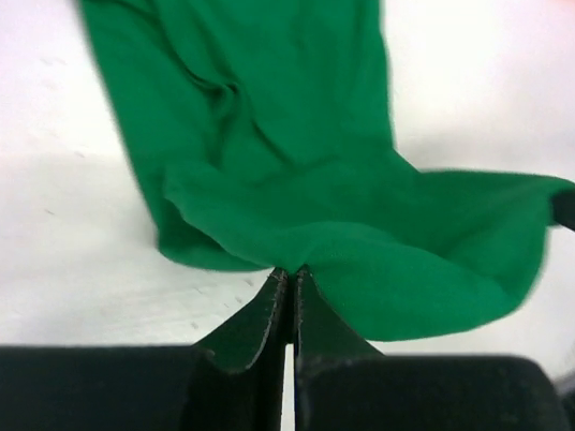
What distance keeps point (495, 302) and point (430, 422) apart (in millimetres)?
184

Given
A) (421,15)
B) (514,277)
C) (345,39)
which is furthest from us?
(421,15)

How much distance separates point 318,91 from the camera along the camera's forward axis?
333mm

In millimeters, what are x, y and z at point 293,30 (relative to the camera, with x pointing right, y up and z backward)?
(5, 142, -323)

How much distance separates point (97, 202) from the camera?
277 mm

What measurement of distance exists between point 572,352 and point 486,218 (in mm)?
385

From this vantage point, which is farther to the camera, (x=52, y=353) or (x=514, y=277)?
(x=514, y=277)

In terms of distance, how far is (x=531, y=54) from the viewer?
1.486ft

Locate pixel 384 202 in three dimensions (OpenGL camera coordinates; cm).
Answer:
(7.6, 1.0, -32.3)

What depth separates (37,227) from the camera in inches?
10.38

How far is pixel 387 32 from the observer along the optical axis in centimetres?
37.2

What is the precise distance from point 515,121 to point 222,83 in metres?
0.327

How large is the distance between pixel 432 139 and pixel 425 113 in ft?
0.086

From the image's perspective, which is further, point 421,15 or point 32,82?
point 421,15

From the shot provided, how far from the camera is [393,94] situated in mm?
374

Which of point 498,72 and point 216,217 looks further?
point 498,72

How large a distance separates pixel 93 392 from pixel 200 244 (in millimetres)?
260

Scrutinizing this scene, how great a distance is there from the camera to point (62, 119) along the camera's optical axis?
0.270m

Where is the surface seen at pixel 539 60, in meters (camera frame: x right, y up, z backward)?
(0.286, 0.176, -0.458)

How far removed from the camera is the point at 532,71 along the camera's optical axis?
454 millimetres

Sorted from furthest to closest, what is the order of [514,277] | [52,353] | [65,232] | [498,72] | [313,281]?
[498,72] → [65,232] → [514,277] → [313,281] → [52,353]

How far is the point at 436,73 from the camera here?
1.298ft

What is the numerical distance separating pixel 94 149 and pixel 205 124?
73 mm
